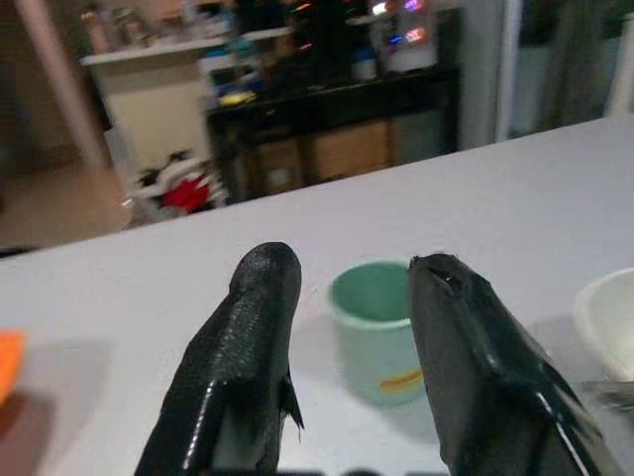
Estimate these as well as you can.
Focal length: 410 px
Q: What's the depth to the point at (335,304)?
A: 27.3 centimeters
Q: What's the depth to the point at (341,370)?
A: 31.0 centimeters
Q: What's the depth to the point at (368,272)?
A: 29.6 centimeters
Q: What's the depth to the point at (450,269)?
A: 8.1 centimeters
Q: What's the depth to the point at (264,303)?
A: 6.9 centimeters
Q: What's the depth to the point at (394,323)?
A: 23.9 centimeters
